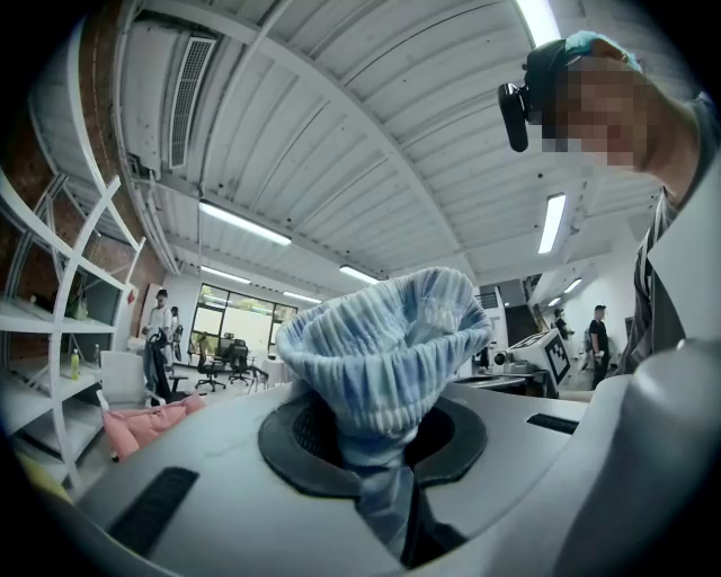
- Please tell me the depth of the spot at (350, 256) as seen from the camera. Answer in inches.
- Roughly 127 in
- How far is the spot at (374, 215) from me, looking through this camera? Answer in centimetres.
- Roughly 218 cm
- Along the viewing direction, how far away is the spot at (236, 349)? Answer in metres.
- Roughly 3.42 m
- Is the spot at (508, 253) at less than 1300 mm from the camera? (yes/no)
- No
